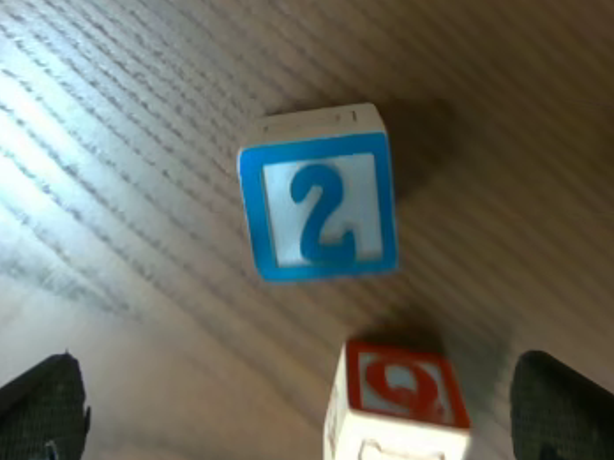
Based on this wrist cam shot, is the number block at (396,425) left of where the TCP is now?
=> no
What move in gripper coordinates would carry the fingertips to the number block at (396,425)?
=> 0.024 meters to the right / 0.032 meters down / 0.024 meters forward
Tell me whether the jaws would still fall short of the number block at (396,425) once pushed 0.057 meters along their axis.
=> no
